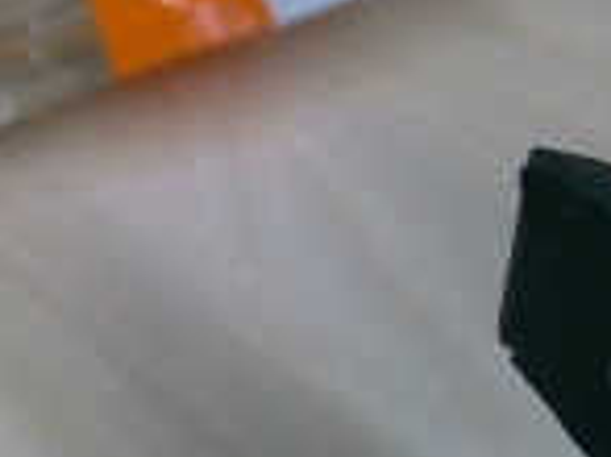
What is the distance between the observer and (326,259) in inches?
7.64

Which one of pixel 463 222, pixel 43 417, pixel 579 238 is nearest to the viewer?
pixel 579 238

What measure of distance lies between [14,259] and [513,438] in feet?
0.34

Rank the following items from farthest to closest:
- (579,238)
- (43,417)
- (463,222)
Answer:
(463,222) → (43,417) → (579,238)

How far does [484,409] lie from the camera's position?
18.2 centimetres

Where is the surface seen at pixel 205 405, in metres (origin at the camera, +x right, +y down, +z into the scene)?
(-0.020, 0.034, 0.180)

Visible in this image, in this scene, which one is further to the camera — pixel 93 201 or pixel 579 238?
pixel 93 201

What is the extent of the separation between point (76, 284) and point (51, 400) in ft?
0.08

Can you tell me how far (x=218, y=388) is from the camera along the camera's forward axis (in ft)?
0.60

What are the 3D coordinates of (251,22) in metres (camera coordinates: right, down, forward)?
(-0.012, -0.044, 0.195)

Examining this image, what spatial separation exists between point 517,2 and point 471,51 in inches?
0.71

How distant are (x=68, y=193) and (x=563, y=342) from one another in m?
0.13

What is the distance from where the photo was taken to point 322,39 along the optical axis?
217 millimetres

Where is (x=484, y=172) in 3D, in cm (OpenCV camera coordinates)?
(3.6, -1.2, 20.3)

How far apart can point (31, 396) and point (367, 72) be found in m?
0.10

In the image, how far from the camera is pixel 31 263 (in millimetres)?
191

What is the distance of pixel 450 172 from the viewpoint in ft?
0.67

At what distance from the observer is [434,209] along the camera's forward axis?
0.20 meters

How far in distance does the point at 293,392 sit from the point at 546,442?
4.4 cm

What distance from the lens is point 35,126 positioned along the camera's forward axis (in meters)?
0.21

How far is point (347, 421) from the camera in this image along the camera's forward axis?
180 mm

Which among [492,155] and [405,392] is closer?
[405,392]

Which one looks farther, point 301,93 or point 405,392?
point 301,93
